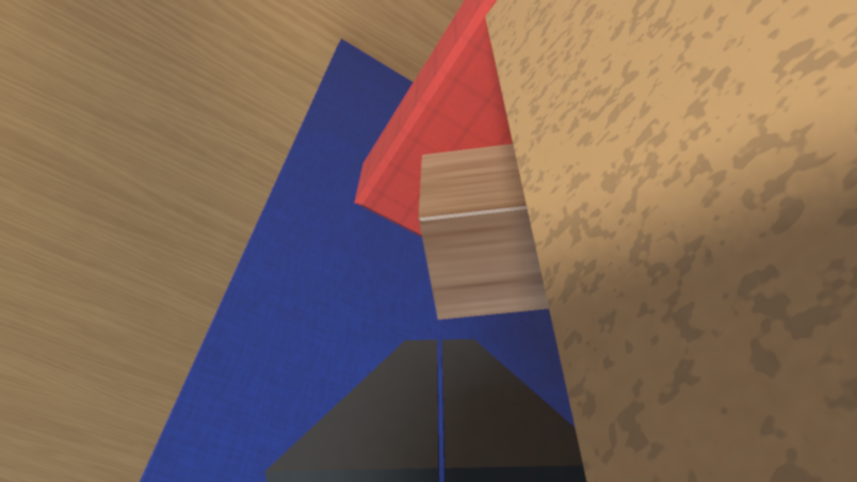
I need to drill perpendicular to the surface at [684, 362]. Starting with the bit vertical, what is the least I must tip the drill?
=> 90 degrees.
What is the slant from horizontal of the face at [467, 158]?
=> 90 degrees.
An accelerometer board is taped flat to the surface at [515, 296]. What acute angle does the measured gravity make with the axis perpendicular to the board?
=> 0 degrees.
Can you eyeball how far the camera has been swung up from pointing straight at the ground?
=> 36 degrees.
